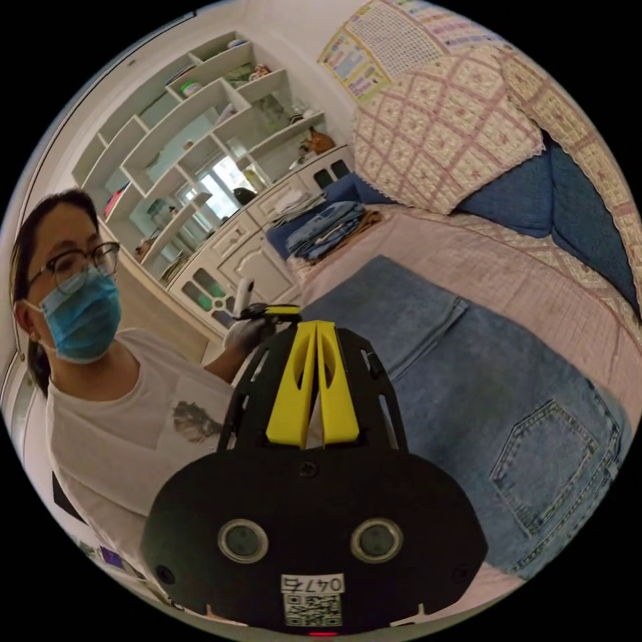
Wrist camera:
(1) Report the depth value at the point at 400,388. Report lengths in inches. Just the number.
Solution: 13
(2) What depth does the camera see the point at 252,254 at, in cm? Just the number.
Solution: 152
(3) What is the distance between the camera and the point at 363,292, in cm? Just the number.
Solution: 53
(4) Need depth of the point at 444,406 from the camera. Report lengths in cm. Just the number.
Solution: 26
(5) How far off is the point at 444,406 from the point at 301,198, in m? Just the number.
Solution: 1.28
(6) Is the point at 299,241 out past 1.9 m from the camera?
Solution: No.
